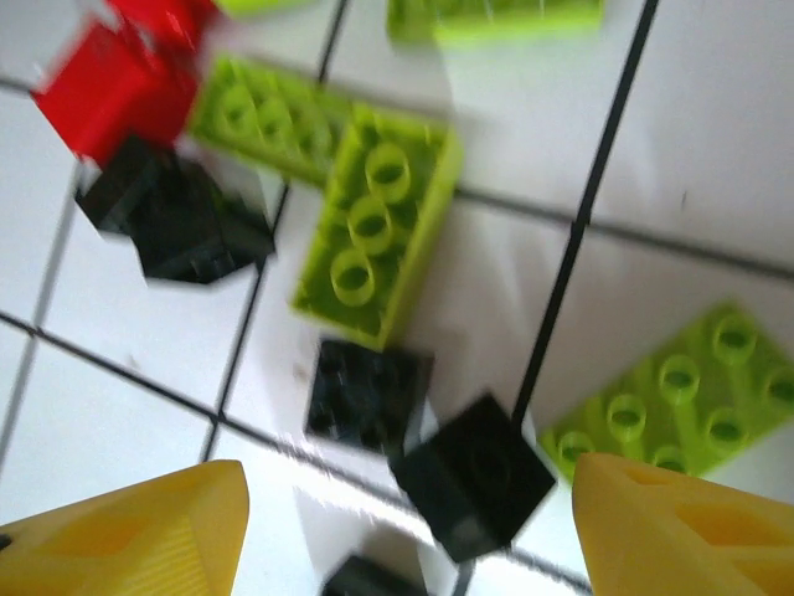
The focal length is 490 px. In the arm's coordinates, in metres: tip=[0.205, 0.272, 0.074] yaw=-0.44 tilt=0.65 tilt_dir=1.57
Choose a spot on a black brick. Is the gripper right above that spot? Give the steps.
Black brick: at (474, 478)
Where the gripper would land: (443, 456)
Gap right in the image: about 0.006 m
Gap up in the image: about -0.006 m
Image right, in the arm's axes = (cos(yaw), sin(yaw)) = (cos(-0.44), sin(-0.44)) = (0.905, -0.426)
Image up, in the arm's axes = (-sin(yaw), cos(yaw)) = (0.426, 0.905)
Move = gap right * image right + gap up * image up = 0.006 * (0.905, -0.426) + (-0.006) * (0.426, 0.905) = (0.003, -0.008) m
New position = tip + move = (0.205, 0.272) + (0.003, -0.008) = (0.208, 0.264) m
Length of the move = sqrt(0.003^2 + (-0.008)^2) = 0.009 m
Lined up (within 0.02 m)? 0.009 < 0.02, so yes
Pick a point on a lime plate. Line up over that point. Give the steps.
Lime plate: at (675, 397)
Where the gripper would land: (443, 456)
Gap right in the image: about 0.056 m
Gap up in the image: about 0.013 m
Image right, in the arm's axes = (cos(yaw), sin(yaw)) = (cos(-0.44), sin(-0.44)) = (0.905, -0.426)
Image up, in the arm's axes = (-sin(yaw), cos(yaw)) = (0.426, 0.905)
Move = gap right * image right + gap up * image up = 0.056 * (0.905, -0.426) + 0.013 * (0.426, 0.905) = (0.056, -0.012) m
New position = tip + move = (0.205, 0.272) + (0.056, -0.012) = (0.261, 0.260) m
Length of the move = sqrt(0.056^2 + (-0.012)^2) = 0.057 m
Lined up before the move (within 0.02 m)? 0.057 >= 0.02, so no
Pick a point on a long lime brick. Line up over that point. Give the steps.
Long lime brick: at (372, 224)
Where the gripper would land: (443, 456)
Gap right in the image: about -0.023 m
Gap up in the image: about 0.065 m
Image right, in the arm's axes = (cos(yaw), sin(yaw)) = (cos(-0.44), sin(-0.44)) = (0.905, -0.426)
Image up, in the arm's axes = (-sin(yaw), cos(yaw)) = (0.426, 0.905)
Move = gap right * image right + gap up * image up = -0.023 * (0.905, -0.426) + 0.065 * (0.426, 0.905) = (0.007, 0.069) m
New position = tip + move = (0.205, 0.272) + (0.007, 0.069) = (0.212, 0.341) m
Length of the move = sqrt(0.007^2 + 0.069^2) = 0.069 m
Lined up before the move (within 0.02 m)? 0.069 >= 0.02, so no
